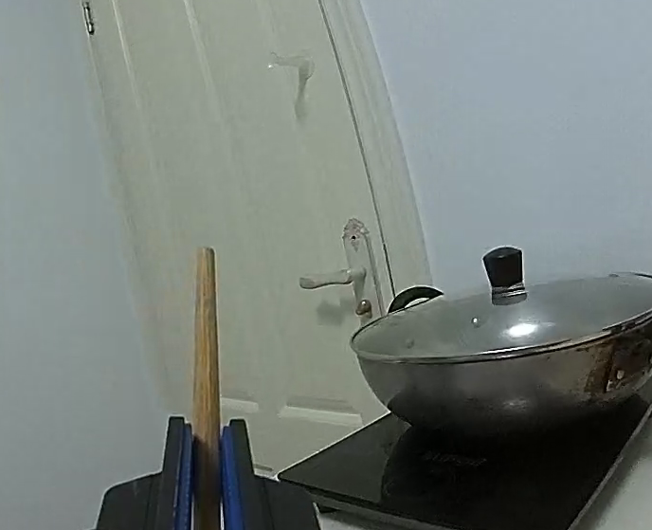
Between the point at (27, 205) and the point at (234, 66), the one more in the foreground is the point at (234, 66).
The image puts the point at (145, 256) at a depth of 1.50 m.
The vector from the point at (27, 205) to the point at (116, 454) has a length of 0.74 m.
